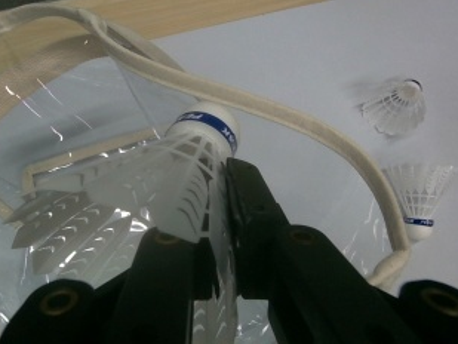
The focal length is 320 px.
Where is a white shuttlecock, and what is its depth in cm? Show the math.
Location: (420, 181)
Edge pixels: (420, 165), (420, 239)
Apparent span = 239 - 165 = 74 px
True span ≈ 7.9 cm
Depth = focal length · true span / apparent span = 320 · 7.9 / 74 = 34.2 cm
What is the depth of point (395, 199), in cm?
14.6
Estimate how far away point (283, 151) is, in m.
0.362
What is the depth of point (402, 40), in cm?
43.0
